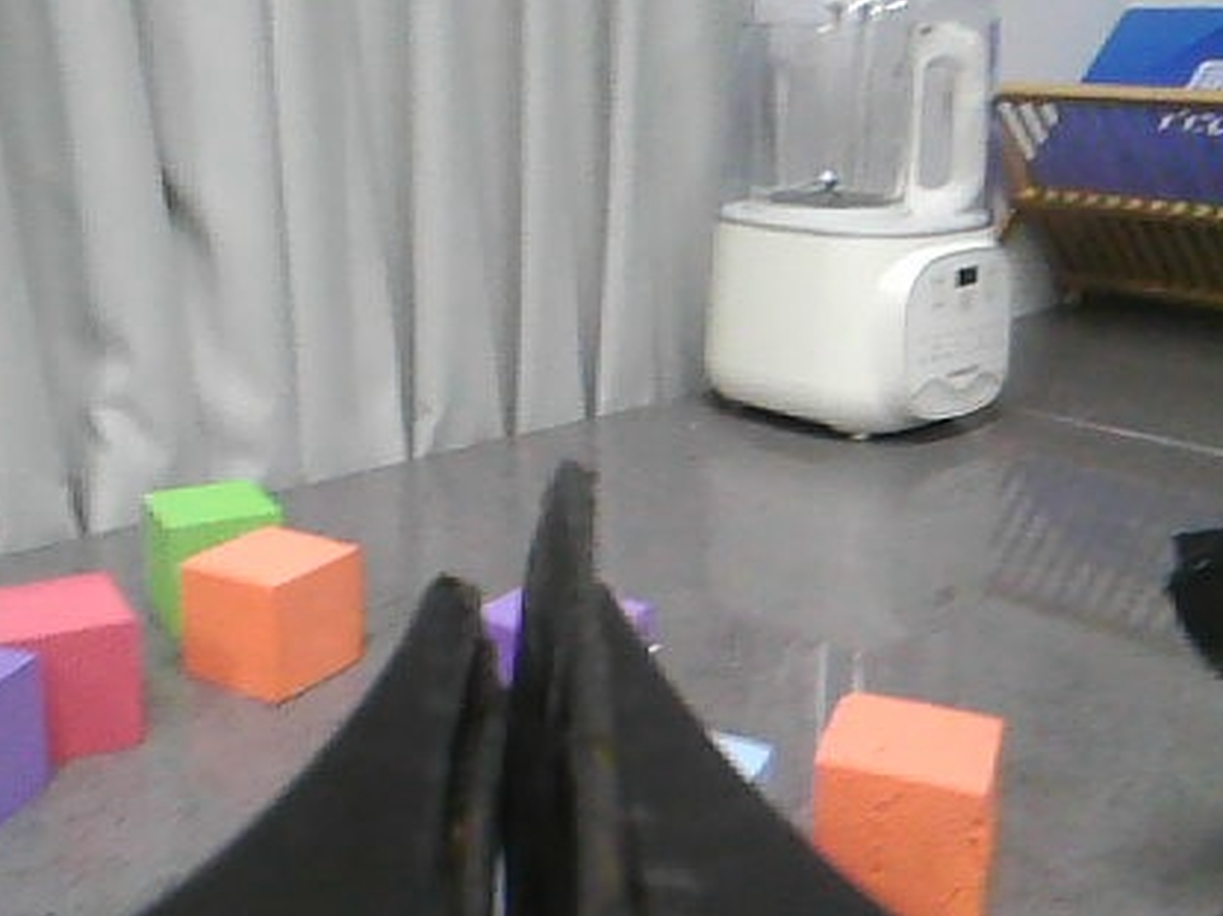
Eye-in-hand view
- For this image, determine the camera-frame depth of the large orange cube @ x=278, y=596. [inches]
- 26.4 in.
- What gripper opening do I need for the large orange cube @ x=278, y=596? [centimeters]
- 8.7 cm.
